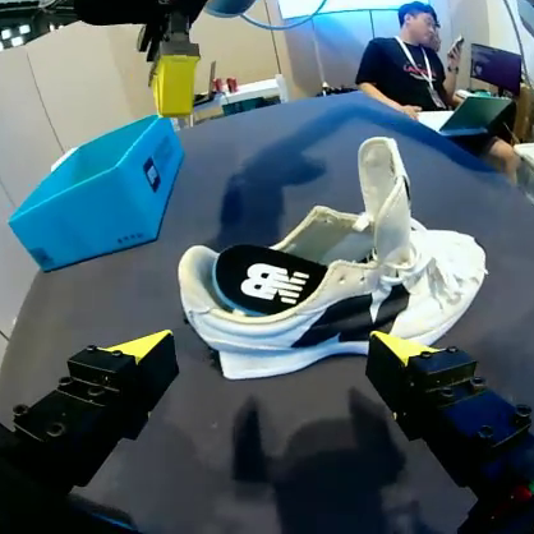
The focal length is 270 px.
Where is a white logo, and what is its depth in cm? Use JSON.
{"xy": [266, 281], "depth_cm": 19.7}
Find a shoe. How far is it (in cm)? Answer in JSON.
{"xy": [380, 266], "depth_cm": 17.3}
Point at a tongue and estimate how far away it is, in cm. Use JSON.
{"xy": [382, 175], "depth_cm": 16.9}
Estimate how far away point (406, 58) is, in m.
1.079
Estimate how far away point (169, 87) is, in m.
0.142
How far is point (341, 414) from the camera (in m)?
0.183
